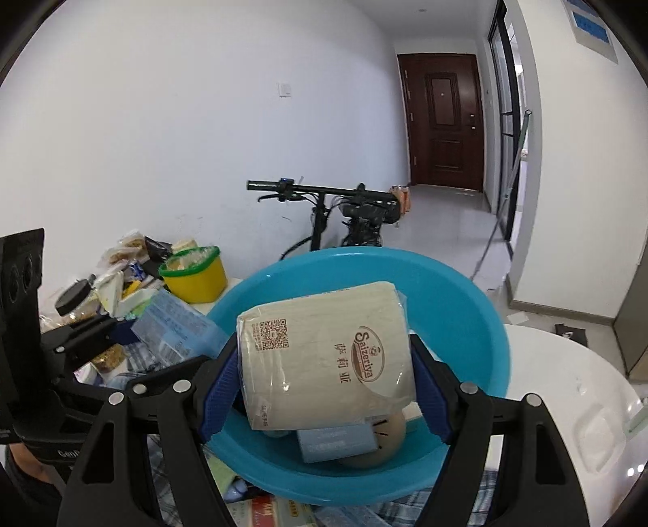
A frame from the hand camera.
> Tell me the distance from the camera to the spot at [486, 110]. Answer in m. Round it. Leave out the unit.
2.29
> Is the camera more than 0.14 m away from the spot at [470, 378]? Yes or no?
Yes
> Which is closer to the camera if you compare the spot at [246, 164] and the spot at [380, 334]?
spot at [380, 334]
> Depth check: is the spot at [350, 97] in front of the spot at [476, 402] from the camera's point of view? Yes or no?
No
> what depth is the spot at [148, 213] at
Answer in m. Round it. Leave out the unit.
0.63
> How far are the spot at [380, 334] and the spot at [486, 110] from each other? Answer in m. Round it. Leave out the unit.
3.81
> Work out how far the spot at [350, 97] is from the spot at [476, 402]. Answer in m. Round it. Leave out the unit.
2.10
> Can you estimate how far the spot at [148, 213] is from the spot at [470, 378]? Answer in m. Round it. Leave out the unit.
0.87
